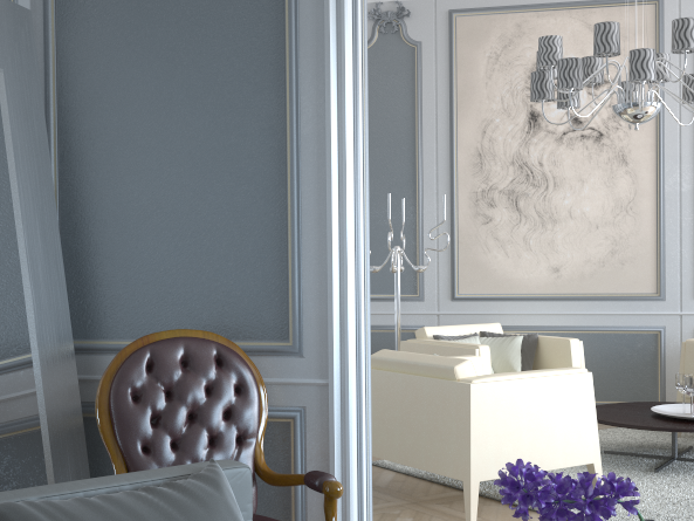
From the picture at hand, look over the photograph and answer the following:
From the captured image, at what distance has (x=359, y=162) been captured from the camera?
314 centimetres

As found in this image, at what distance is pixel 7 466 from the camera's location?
2.70m

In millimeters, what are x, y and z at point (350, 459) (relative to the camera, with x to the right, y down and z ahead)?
(10, 590, 3069)

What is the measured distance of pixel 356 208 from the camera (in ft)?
10.3

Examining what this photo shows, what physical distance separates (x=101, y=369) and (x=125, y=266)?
33cm

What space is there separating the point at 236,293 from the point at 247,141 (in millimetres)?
458

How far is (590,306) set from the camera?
6.47 m

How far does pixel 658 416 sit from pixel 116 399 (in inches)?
124

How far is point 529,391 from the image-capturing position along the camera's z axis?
4147mm

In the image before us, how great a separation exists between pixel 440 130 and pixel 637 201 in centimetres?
129

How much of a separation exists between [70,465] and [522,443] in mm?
1869

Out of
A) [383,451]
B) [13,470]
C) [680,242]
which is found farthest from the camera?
[680,242]

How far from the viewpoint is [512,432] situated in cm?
408

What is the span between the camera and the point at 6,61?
116 inches

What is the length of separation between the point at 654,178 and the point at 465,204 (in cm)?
115

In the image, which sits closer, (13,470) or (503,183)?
(13,470)

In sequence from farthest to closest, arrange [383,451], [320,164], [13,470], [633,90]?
[633,90] → [383,451] → [320,164] → [13,470]

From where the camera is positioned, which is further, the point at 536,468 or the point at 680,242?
the point at 680,242

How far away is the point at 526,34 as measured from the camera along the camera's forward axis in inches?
257

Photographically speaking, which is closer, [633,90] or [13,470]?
[13,470]

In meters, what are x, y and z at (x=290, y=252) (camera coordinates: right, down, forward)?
(-0.17, -0.02, 3.08)

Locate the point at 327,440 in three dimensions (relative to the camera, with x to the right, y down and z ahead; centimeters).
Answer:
(-6, 53, 307)

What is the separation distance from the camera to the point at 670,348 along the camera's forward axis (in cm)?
638
